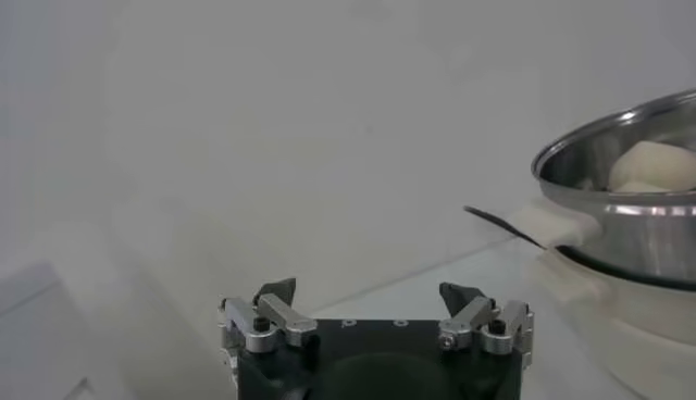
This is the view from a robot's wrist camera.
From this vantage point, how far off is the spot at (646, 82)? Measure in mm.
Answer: It's roughly 627 mm from the lens.
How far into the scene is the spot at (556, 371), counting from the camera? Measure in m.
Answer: Somewhere near 0.397 m.
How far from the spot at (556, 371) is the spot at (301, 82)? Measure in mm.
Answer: Roughly 551 mm.
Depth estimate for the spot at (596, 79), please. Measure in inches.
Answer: Roughly 24.5 in from the viewpoint.
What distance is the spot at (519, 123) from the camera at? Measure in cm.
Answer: Approximately 63.9 cm.
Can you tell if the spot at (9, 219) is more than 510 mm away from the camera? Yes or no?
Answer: yes
